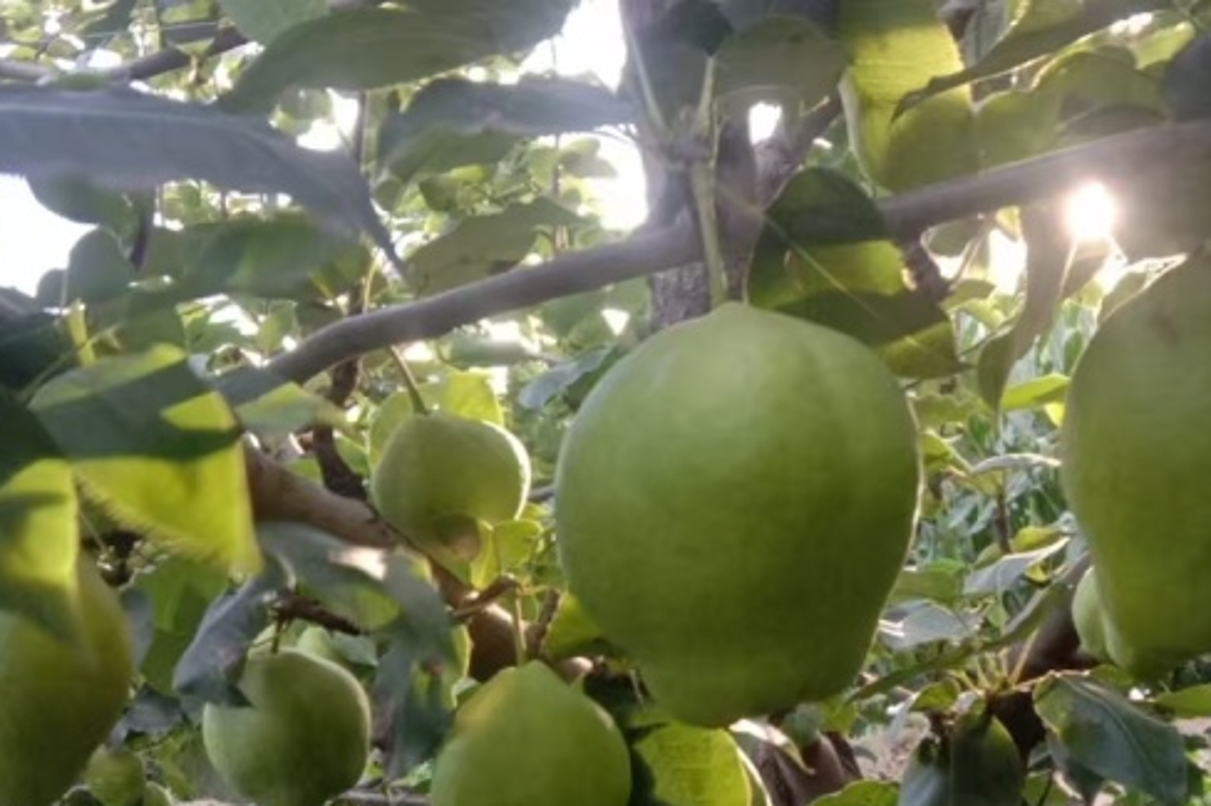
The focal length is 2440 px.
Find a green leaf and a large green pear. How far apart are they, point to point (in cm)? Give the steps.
Green leaf: pixel (122, 145), depth ≈ 53.2 cm
Large green pear: pixel (738, 512), depth ≈ 61.0 cm
Gap in the image plane ≈ 15.5 cm
Depth gap = 61.0 − 53.2 = 7.8 cm
Total distance = √(gap in the image plane² + depth gap²) = √(15.5² + 7.8²) = 17.4 cm
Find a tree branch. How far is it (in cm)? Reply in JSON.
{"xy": [941, 204], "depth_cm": 66.3}
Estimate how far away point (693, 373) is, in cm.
61.7
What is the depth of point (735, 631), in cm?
63.3
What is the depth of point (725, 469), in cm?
60.9
